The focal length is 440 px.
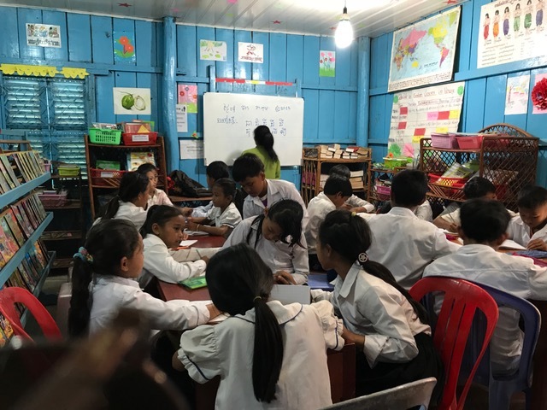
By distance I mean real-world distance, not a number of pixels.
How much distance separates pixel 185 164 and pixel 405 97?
101 inches

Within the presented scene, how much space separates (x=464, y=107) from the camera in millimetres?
4172

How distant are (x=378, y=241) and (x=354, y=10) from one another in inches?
121

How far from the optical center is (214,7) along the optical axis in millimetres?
4285

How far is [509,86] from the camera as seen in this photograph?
3695 mm

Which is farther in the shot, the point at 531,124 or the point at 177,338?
the point at 531,124

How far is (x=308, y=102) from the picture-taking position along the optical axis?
5.40 meters

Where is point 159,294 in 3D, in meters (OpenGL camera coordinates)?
(-0.51, -0.40, -1.99)

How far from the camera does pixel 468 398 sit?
2189 mm

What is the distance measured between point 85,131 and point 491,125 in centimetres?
393

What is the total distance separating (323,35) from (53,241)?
3.84 metres

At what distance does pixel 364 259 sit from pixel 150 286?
3.65 feet

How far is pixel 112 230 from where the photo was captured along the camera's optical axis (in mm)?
1628

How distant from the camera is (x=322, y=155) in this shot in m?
5.05

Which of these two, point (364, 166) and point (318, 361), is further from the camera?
point (364, 166)

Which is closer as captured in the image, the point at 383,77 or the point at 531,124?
the point at 531,124

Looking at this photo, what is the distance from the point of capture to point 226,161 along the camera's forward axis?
5.04 meters

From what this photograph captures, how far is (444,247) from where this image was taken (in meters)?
2.09

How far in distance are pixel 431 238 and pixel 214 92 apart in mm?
3453

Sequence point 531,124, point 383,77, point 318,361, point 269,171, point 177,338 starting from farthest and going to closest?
point 383,77
point 269,171
point 531,124
point 177,338
point 318,361

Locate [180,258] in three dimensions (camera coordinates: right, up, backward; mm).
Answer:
(-487, -280, -2322)

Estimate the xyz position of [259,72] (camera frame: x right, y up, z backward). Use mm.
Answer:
(-165, 1553, -5168)

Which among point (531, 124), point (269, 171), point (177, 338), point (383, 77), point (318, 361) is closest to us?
point (318, 361)
